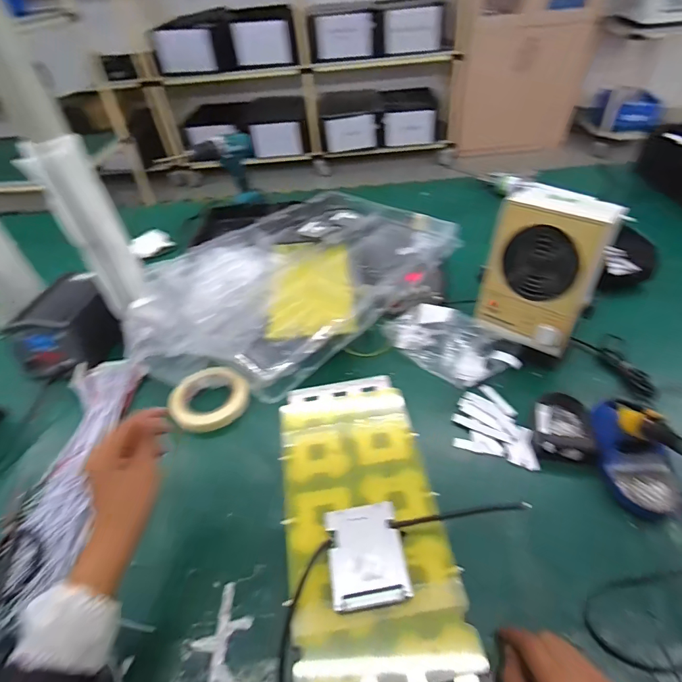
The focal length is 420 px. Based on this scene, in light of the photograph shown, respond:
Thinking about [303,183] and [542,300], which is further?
[303,183]

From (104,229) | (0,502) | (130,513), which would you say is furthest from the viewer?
(104,229)

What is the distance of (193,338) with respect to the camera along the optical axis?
0.67m

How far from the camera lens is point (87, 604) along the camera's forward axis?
372 millimetres

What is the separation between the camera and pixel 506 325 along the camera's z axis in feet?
2.13

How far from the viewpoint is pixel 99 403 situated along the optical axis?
26.90 inches

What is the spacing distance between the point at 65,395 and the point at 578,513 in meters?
0.77

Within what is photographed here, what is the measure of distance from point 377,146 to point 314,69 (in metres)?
0.55

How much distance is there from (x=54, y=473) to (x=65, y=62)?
182.9 centimetres

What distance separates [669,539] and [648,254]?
55.6 cm

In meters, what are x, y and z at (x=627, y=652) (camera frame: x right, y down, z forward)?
(0.281, 0.305, 0.397)

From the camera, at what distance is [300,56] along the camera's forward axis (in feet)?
7.92

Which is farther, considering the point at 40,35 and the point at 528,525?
the point at 40,35

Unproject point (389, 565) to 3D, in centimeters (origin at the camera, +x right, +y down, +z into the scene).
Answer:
(4.1, 18.5, 34.1)

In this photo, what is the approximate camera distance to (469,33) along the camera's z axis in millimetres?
2314

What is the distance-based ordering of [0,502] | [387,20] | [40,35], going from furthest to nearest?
[387,20], [40,35], [0,502]

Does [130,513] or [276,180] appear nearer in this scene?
[130,513]

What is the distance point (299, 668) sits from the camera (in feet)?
1.00

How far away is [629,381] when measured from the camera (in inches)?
24.66

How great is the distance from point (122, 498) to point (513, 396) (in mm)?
532

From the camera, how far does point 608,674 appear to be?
388 millimetres

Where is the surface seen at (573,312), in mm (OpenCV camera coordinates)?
(340, -42, 600)

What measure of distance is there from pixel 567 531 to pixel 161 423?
19.19 inches
